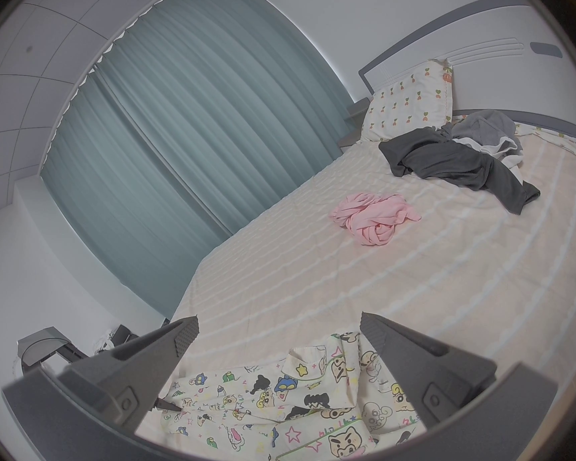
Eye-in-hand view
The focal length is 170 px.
[request] What depth does the camera see pixel (250, 252) at?
1) 52 cm
2) 89 cm
3) 153 cm
4) 263 cm
[reply] 2)
[request] Camera-wise, pixel (229, 361) or pixel (160, 242), which is closer?
1) pixel (160, 242)
2) pixel (229, 361)
[reply] 2)
[request] Could you check if pixel (366, 144) is closer to the camera than 200 cm?
1) Yes
2) No
[reply] 1)
[request] Camera distance of pixel (317, 285)?
1) 77 cm
2) 43 cm
3) 25 cm
4) 14 cm
[reply] 2)
[request] What's the camera's distance to pixel (184, 163)?
1) 293 cm
2) 194 cm
3) 129 cm
4) 443 cm
[reply] 3)
[request] I'd like the distance from the camera to pixel (145, 114).
1) 181 cm
2) 104 cm
[reply] 2)
